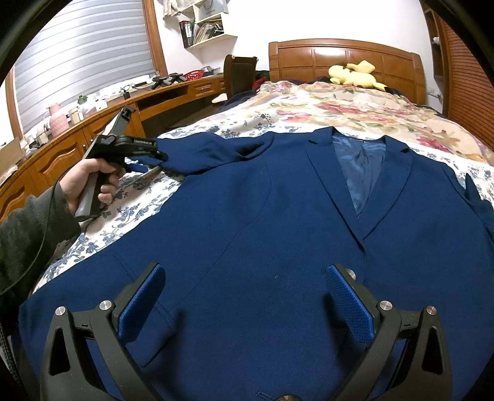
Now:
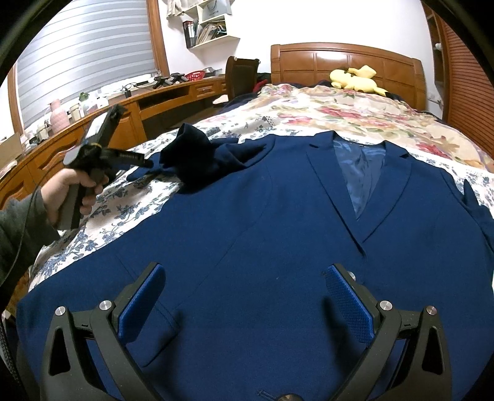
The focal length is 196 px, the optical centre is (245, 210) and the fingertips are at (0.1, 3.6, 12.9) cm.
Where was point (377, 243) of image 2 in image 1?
[378, 241]
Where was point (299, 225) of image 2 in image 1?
[301, 222]
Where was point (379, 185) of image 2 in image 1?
[380, 181]
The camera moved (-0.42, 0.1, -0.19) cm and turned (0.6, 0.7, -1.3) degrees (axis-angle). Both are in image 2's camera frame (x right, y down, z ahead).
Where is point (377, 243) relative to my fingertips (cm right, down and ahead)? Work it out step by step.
Same point in image 1: (378, 241)
Lens distortion: too large to triangulate
Estimated depth ≈ 15.3 cm
Right of the camera ≈ 12.6 cm
Down from the camera ≈ 3.2 cm
From the fingertips = (right, down, depth) - fingertips = (12.6, 3.2, 15.3) - (0.1, 3.6, 12.9) = (12.5, -0.4, 2.4) cm
If I closed now, would that point be between the fingertips? no
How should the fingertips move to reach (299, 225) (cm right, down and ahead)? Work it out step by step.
Same point in image 1: (301, 222)
Lens distortion: small
Without the rotation = (301, 222) rotated by (-0.6, -0.7, 1.3) degrees = (298, 225)
Shift in x = 298 - 299 = -1 px, too small to triangulate
Estimated depth ≈ 19.1 cm
Right of the camera ≈ 5.5 cm
Down from the camera ≈ 1.5 cm
From the fingertips = (right, down, depth) - fingertips = (5.5, 1.5, 19.1) - (0.1, 3.6, 12.9) = (5.4, -2.1, 6.2) cm
If I closed now, would that point be between the fingertips? no
